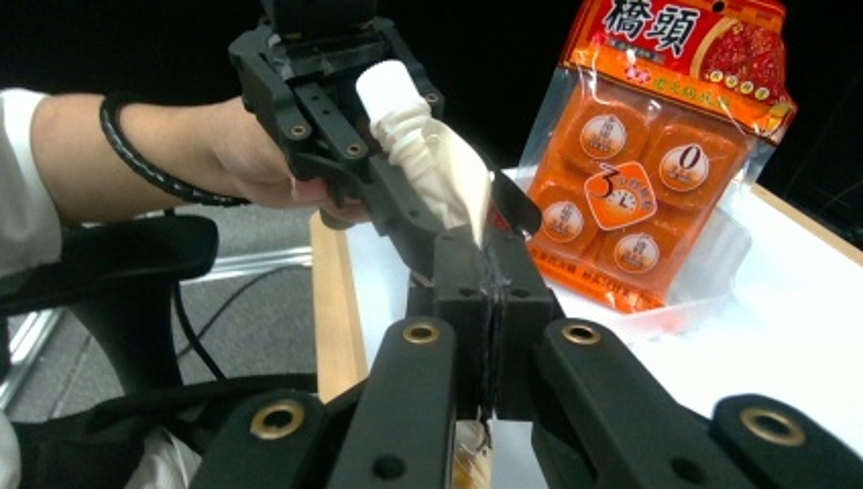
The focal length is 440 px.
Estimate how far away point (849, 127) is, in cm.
121.2
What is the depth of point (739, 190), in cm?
35.5
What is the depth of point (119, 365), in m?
0.484
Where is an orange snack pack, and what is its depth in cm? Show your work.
Location: (666, 113)
Endpoints: (547, 97), (739, 172)
Span in the image = √((739 - 547)² + (172 - 97)²) = 206 px
Physical span ≈ 16.4 cm
Distance from the camera = focal length × physical span / span in the image = 440 × 16.4 / 206 = 35.0 cm
